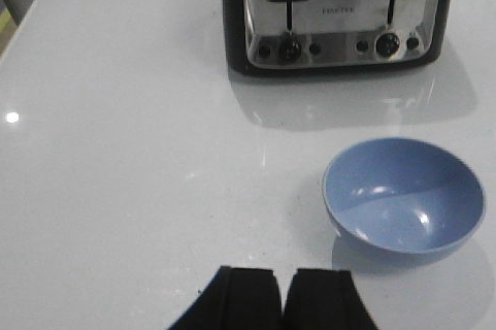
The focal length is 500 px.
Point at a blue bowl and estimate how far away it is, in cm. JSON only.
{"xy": [402, 198], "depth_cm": 48.4}
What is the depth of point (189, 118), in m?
0.58
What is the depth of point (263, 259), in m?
0.45
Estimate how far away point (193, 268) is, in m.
0.44
